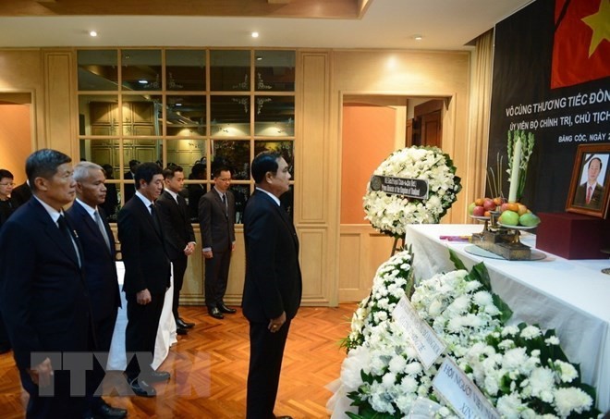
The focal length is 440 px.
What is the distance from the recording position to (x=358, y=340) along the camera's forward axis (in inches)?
83.5

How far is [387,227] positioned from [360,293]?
2.17m

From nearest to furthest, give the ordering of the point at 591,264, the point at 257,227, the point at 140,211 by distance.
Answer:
the point at 591,264 < the point at 257,227 < the point at 140,211

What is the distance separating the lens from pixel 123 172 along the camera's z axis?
4.78 m

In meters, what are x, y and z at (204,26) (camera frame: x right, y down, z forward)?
(-0.89, -1.62, 3.91)

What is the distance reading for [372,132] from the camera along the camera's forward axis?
5062mm

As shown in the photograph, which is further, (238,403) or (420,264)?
(238,403)

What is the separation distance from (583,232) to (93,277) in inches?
87.8

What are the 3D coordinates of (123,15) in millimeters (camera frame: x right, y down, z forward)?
(-1496, -1599, 3639)

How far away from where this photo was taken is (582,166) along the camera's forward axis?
182cm

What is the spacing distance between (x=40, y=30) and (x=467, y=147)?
4261mm

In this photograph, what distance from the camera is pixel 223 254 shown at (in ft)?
14.6

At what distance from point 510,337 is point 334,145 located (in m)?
3.66

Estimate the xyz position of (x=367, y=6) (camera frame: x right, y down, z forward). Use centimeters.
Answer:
(46, -151, 329)

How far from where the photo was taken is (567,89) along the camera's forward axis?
2.54m

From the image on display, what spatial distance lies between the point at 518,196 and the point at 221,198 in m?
3.12

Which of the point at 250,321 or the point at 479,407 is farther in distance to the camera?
the point at 250,321

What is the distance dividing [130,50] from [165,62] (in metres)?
0.39

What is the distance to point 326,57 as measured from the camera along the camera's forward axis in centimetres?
456

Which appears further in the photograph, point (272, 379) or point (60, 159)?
point (272, 379)

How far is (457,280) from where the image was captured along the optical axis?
4.77 ft

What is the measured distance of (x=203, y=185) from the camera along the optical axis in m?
4.79

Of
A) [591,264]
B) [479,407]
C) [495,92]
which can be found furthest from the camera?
[495,92]
